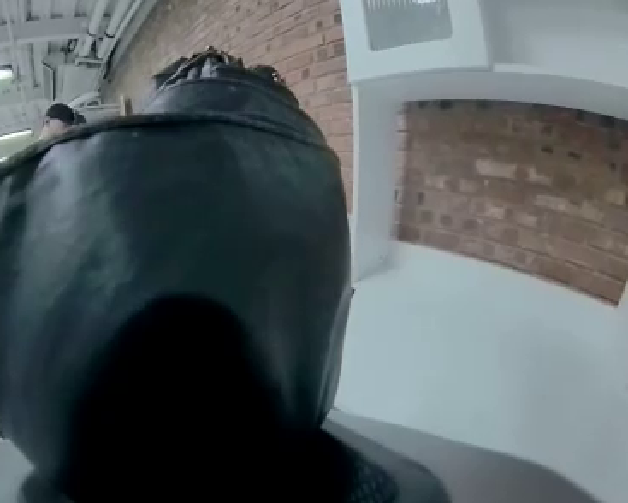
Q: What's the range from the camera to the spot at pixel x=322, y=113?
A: Approx. 39.3 inches
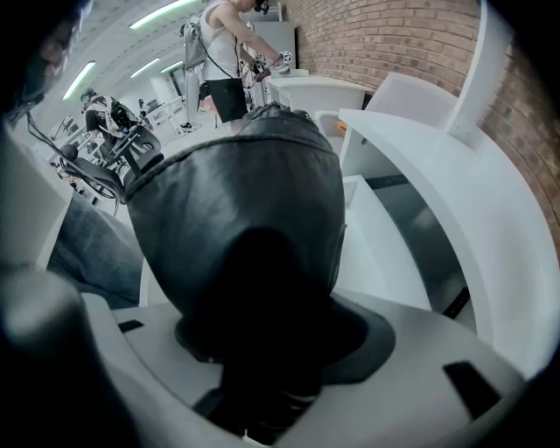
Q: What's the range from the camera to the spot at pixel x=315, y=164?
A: Approx. 3.2 inches
